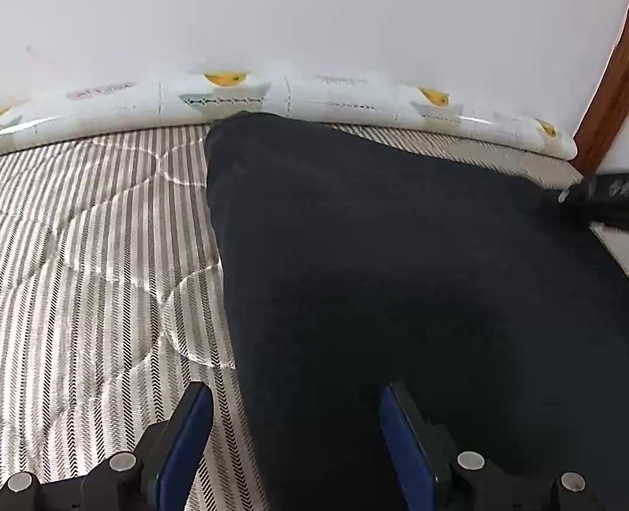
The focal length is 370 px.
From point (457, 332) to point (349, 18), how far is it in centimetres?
34.9

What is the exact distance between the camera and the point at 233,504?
127mm

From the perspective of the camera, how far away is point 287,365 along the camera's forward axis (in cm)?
13.0

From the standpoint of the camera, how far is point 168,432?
80 mm

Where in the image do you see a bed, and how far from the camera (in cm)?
(21,300), 16.8 cm

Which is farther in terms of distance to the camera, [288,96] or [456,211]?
[288,96]

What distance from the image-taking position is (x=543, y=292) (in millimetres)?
178

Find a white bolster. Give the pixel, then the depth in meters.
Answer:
[122, 111], 0.290 meters

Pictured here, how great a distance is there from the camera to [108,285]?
189 mm

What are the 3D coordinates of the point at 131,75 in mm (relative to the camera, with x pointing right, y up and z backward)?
(-178, 186, -308)

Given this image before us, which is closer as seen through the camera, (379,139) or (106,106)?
(106,106)

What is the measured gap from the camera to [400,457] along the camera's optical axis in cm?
8.8

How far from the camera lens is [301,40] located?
13.64 inches

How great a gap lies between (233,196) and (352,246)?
7.0 cm

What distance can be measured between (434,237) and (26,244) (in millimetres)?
259

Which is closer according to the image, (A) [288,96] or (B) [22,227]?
(B) [22,227]

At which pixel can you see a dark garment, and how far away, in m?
[422, 288], 0.164 m

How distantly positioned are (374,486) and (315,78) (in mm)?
373

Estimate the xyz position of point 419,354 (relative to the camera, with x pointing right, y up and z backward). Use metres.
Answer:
(0.043, -0.039, -0.141)

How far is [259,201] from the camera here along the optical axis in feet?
0.620
